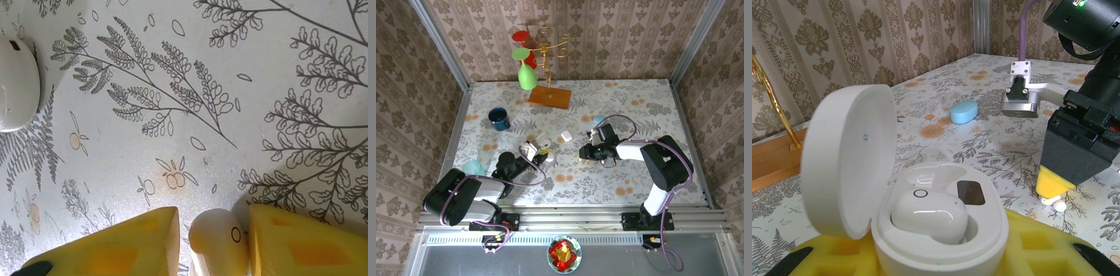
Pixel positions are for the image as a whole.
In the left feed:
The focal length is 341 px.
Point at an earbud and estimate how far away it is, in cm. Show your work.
Location: (217, 258)
Edge pixels: (190, 254), (247, 250)
Span in the image = √((247 − 190)² + (254 − 250)²) = 57 px
Actual span ≈ 1.5 cm
Distance = focal length × actual span / span in the image = 341 × 1.5 / 57 = 9.0 cm
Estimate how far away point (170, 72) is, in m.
0.11
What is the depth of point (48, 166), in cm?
17.4
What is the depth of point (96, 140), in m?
0.14
